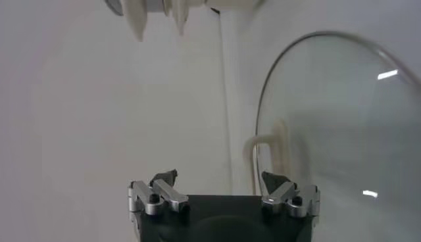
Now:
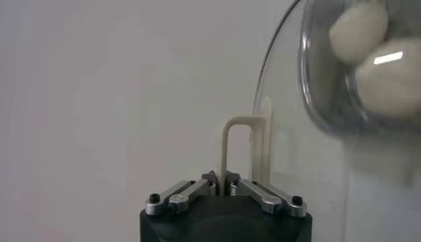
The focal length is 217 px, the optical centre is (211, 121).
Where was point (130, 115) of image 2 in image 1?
[10, 74]
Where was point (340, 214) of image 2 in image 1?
[223, 130]
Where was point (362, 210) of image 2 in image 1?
[231, 117]
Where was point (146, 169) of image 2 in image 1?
[36, 123]
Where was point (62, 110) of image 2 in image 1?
out of view
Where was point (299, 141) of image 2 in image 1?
[177, 73]
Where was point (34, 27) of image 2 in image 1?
out of view
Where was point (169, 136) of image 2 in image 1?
[54, 88]
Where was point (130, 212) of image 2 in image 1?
[27, 167]
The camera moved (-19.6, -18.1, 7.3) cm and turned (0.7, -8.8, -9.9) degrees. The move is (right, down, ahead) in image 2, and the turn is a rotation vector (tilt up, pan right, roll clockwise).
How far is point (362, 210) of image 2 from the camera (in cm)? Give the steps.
Match in image 1: (231, 117)
Lens distortion: small
Corrected for the turn = (231, 117) rotated by (-0.7, 8.8, 9.9) degrees = (265, 126)
Shift in x = 265 - 362 = -97 px
Pixels from centre = 265 - 211 = 54 px
Depth = (focal length * move right - pixels from centre * move ahead) / shift = (217 * (-19.6) - 54 * 7.3) / (-97) = (-4253.2 - 394.2) / (-97) = -4647.4 / (-97) = 47.9 cm
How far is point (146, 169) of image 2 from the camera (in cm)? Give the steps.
Match in image 1: (36, 123)
Lens distortion: small
Corrected for the turn = (36, 123) rotated by (-0.7, 8.8, 9.9) degrees = (87, 101)
Shift in y = 101 - 169 = -68 px
Pixels from centre = 101 - 121 = -20 px
Depth = (focal length * move down - pixels from centre * move ahead) / shift = (217 * (-18.1) - (-20) * 7.3) / (-68) = (-3927.7 - (-146)) / (-68) = -3781.7 / (-68) = 55.6 cm
